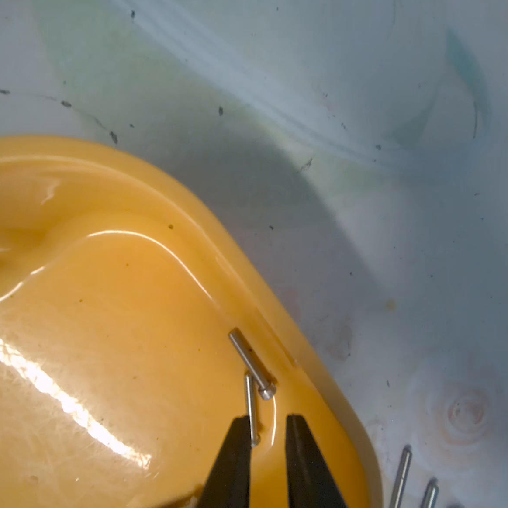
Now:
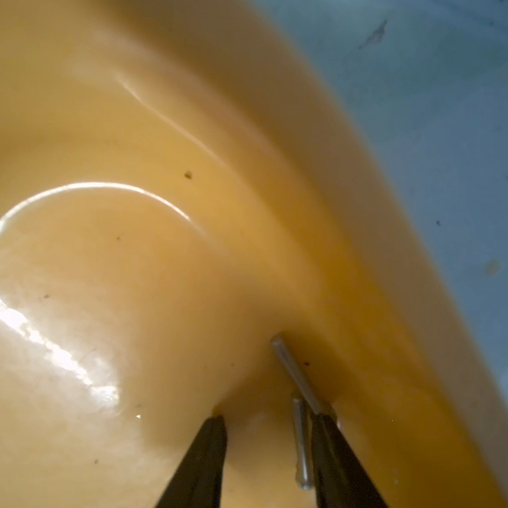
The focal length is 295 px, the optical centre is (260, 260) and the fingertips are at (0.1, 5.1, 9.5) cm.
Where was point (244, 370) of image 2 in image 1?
[207, 353]
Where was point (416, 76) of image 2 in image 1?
[331, 187]
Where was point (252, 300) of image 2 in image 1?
[213, 306]
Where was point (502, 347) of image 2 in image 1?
[405, 363]
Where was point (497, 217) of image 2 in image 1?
[391, 271]
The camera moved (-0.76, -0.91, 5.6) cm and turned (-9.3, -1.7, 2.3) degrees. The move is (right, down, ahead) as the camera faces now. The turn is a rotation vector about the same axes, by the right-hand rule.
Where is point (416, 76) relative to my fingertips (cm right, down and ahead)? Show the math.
In image 1: (331, 187)
Lens distortion: small
Without the rotation = (331, 187) rotated by (9.3, 1.7, -2.3) degrees = (341, 130)
Shift in x = 341 − 416 = -75 px
Pixels from centre = 341 − 260 = 81 px
Depth = (focal length × move right − pixels from centre × move ahead) / shift = (295 × (-0.76) − 81 × 5.6) / (-75) = (-224.2 − 453.6) / (-75) = -677.8 / (-75) = 9.0 cm
Right of the camera ≈ 4.8 cm
Down from the camera ≈ -5.3 cm
From the fingertips = (right, down, depth) − fingertips = (4.8, -5.3, 9.0) − (0.1, 5.1, 9.5) = (4.7, -10.4, -0.5) cm
Between the fingers? no
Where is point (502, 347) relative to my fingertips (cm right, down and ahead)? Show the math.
In image 1: (405, 363)
Lens distortion: small
Without the rotation = (405, 363) rotated by (9.3, 1.7, -2.3) degrees = (413, 307)
Shift in x = 413 − 502 = -89 px
Pixels from centre = 413 − 260 = 153 px
Depth = (focal length × move right − pixels from centre × move ahead) / shift = (295 × (-0.76) − 153 × 5.6) / (-89) = (-224.2 − 856.8) / (-89) = -1081 / (-89) = 12.1 cm
Right of the camera ≈ 9.9 cm
Down from the camera ≈ 3.3 cm
From the fingertips = (right, down, depth) − fingertips = (9.9, 3.3, 12.1) − (0.1, 5.1, 9.5) = (9.8, -1.8, 2.6) cm
Between the fingers? no
